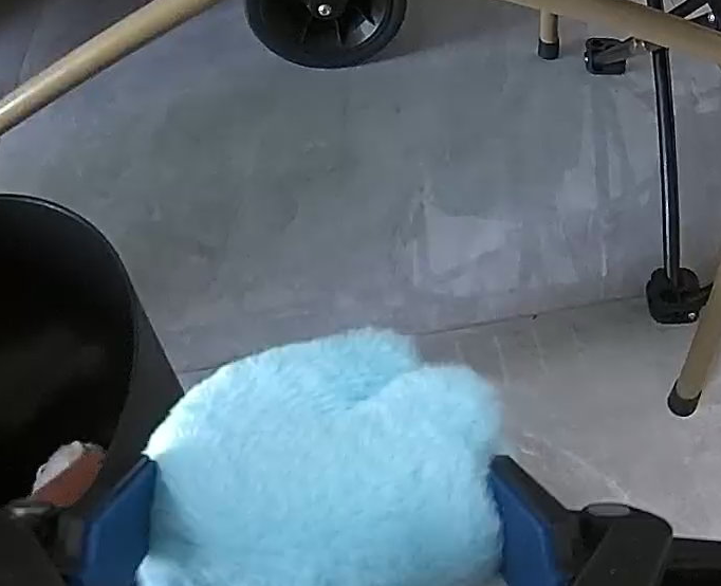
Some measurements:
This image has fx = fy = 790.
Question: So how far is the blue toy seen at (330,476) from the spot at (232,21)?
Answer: 873 mm.

